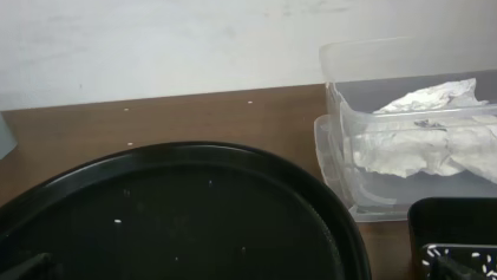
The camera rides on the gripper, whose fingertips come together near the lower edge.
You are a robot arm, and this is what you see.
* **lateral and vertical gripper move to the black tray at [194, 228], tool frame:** left 0.046 m, down 0.154 m
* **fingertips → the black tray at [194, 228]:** 0.269 m
